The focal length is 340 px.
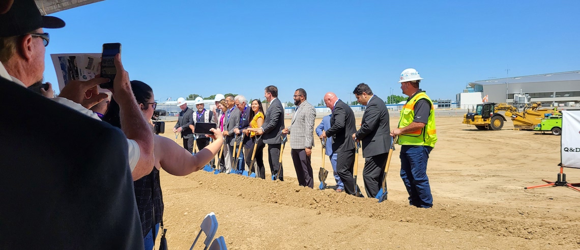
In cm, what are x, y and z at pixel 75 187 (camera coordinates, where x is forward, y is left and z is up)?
(57, 36, -10)

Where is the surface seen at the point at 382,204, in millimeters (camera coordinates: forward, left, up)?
(4492, -1216, -1046)

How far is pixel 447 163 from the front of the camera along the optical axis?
1104 centimetres

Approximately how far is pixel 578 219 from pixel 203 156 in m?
4.80

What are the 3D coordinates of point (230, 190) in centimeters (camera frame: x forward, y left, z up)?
(593, 103, -113)

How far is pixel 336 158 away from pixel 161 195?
16.1ft

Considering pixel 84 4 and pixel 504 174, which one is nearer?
pixel 84 4

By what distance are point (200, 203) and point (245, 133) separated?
8.82 ft

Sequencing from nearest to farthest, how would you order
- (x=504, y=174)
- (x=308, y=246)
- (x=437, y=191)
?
(x=308, y=246), (x=437, y=191), (x=504, y=174)

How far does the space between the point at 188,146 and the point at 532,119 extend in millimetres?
19414

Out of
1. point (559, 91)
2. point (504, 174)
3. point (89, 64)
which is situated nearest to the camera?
point (89, 64)

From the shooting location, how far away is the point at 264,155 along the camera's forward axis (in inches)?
518

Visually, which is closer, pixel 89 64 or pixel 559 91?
pixel 89 64

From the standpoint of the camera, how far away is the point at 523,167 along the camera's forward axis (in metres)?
10.2

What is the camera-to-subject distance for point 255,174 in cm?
723

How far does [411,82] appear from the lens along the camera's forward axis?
16.6 feet

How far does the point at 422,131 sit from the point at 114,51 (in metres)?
4.25

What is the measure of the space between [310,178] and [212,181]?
191 centimetres

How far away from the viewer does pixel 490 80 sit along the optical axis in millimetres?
73438

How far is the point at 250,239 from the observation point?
3791 mm

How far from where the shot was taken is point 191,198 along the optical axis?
5.50 meters

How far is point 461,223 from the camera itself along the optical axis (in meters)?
3.84

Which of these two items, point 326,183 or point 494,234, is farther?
point 326,183
